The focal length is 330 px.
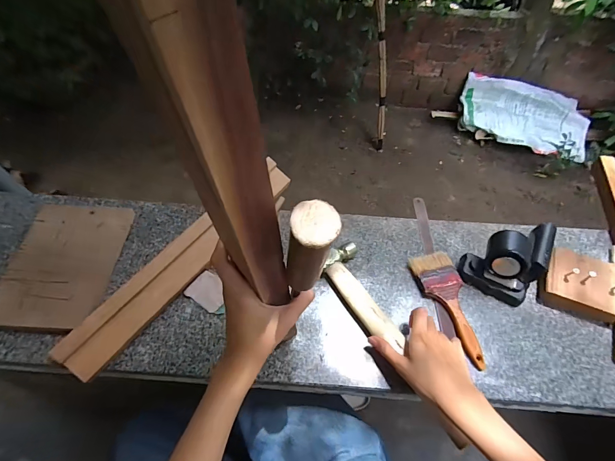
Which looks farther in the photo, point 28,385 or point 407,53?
point 407,53

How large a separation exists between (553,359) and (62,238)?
799 mm

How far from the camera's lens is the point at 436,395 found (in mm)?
389

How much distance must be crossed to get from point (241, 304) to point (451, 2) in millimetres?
2213

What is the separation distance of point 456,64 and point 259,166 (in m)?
2.341

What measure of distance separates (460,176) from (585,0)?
93.4 cm

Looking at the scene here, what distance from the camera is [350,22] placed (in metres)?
1.755

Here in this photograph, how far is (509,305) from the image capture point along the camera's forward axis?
536mm

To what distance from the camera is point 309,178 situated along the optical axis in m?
2.016

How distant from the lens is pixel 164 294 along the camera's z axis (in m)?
0.517

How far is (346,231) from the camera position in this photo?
0.610m

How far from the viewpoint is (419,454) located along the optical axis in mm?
922

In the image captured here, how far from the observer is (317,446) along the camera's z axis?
0.478 metres

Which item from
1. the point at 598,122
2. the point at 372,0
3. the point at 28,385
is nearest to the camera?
the point at 28,385

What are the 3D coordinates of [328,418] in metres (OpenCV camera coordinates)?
(0.033, 0.291, 0.517)

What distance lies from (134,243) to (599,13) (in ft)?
8.348

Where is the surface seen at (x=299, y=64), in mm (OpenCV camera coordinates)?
(-45, -960, 1931)

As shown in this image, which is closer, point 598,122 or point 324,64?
point 324,64

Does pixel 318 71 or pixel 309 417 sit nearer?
pixel 309 417

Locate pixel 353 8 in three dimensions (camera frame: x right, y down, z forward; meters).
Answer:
(0.231, -1.128, 1.699)

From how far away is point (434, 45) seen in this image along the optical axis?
1993mm

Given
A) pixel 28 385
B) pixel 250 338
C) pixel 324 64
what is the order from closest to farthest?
pixel 250 338 < pixel 28 385 < pixel 324 64

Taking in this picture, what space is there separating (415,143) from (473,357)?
1838 millimetres
